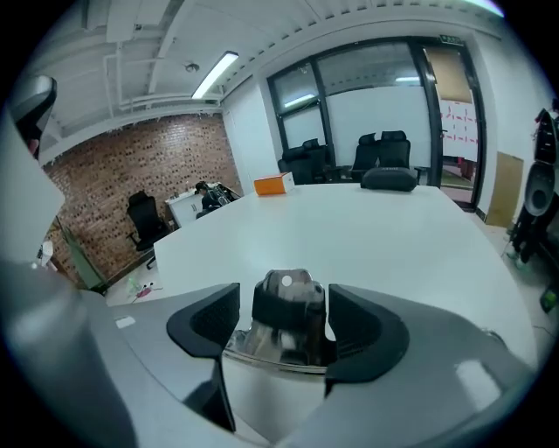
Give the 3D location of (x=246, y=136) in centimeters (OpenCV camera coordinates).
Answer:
(-72.5, -180.7, 252.0)

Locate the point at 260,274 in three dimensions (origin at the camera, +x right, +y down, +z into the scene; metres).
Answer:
(-0.027, 0.073, 0.170)

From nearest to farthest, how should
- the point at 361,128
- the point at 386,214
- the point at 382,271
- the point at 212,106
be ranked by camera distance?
the point at 382,271 < the point at 386,214 < the point at 361,128 < the point at 212,106

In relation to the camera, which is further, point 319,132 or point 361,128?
point 319,132

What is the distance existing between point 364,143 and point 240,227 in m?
2.119

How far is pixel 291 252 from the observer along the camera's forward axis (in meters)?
0.199

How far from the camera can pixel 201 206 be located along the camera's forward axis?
2.253 m

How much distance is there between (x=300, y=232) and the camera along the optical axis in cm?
24.4

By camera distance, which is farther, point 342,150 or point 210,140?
point 210,140

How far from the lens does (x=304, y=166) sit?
5.659 ft

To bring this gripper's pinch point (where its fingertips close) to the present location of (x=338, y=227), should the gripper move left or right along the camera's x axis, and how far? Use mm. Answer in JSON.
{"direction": "right", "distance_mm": 114}

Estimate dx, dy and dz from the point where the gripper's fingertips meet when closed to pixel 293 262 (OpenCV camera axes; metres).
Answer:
(0.025, 0.005, 0.073)

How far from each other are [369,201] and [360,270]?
0.232 m

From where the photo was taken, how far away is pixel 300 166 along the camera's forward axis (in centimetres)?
175.4

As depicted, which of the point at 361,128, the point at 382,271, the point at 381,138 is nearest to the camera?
the point at 382,271

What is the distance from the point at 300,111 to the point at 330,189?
2.366m

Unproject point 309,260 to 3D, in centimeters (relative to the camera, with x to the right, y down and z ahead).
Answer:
(4.1, 5.5, 17.5)

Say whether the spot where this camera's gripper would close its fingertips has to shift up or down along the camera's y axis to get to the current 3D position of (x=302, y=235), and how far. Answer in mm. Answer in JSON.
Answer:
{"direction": "up", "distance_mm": 25}

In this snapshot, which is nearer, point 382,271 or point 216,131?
point 382,271

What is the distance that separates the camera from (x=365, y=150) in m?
1.578

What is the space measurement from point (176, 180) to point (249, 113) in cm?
198.6

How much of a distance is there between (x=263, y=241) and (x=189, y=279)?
148mm

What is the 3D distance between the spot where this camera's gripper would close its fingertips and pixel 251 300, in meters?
0.055

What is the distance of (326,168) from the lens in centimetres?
197.7

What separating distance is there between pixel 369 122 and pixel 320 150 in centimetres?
88.2

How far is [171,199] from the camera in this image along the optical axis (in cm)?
197.5

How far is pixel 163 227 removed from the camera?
1.879 metres
